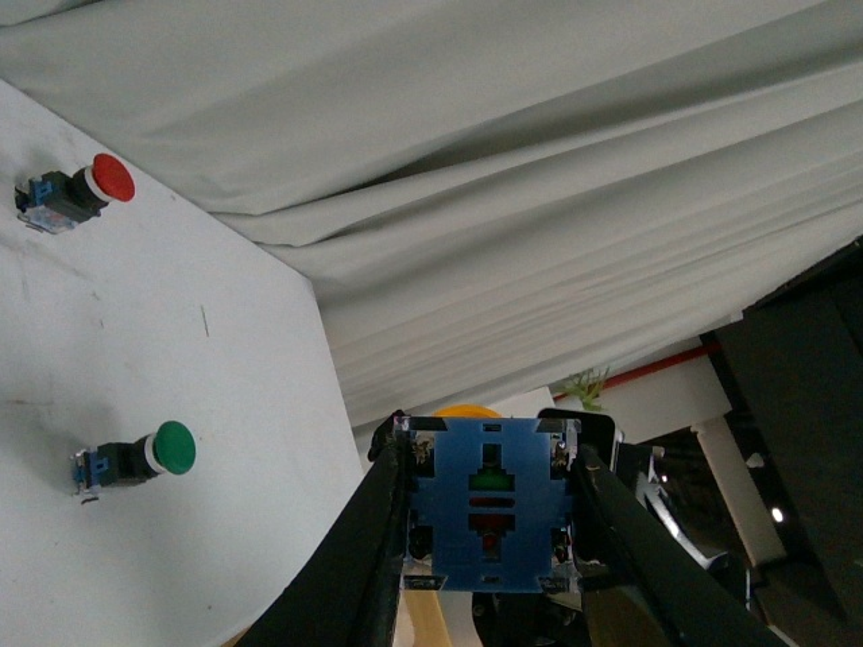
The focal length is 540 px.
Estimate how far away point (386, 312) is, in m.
1.041
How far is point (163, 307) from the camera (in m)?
0.541
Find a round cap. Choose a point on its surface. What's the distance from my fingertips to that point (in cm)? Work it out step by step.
Where the fingertips would meet: at (479, 444), depth ≈ 10.2 cm
Round cap: at (175, 444), depth ≈ 37.5 cm
Forward = object depth − fingertip depth = 37.5 − 10.2 = 27.3 cm
Right of the fingertips ≈ -18.8 cm
Down from the fingertips ≈ 5.8 cm
Distance = √(forward² + right² + down²) = √(27.3² + (-18.8)² + 5.8²) = 33.7 cm
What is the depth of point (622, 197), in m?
0.920
